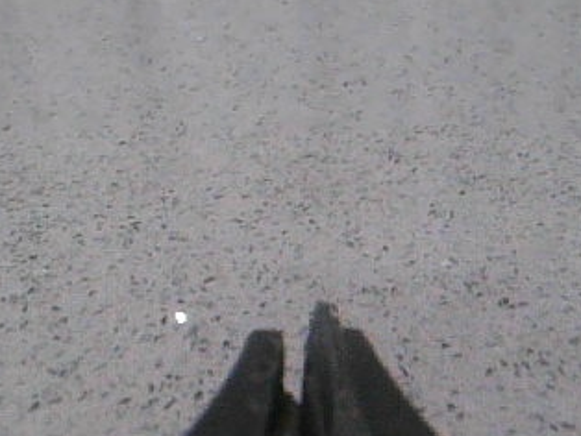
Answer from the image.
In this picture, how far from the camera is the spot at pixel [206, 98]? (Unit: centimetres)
approximately 34.7 cm
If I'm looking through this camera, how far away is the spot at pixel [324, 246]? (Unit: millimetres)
approximately 254 mm
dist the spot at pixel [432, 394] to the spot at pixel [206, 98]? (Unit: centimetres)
approximately 18.0 cm
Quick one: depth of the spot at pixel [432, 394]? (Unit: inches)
approximately 7.9 in
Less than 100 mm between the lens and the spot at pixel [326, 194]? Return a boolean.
false
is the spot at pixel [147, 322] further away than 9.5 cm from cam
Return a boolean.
true
